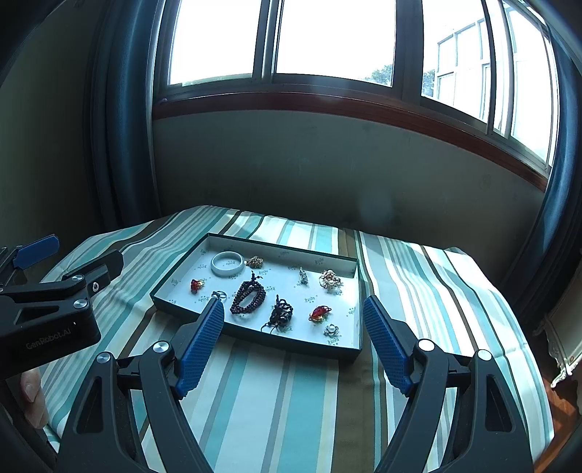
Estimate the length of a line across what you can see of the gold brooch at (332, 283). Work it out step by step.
Physical size ~ 4.7 cm
Opposite edges: (322, 273), (339, 290)
Size in pixels = sqrt((339 - 322)**2 + (290 - 273)**2) = 24 px
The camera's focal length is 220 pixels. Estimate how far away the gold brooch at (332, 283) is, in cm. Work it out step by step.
Depth = focal length * physical size / size in pixels = 220 * 4.7 / 24 = 43.1 cm
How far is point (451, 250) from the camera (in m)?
0.617
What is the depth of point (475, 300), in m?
0.383
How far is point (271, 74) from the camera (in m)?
0.717
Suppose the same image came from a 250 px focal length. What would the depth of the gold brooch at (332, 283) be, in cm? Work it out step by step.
Depth = focal length * physical size / size in pixels = 250 * 4.7 / 24 = 49.0 cm
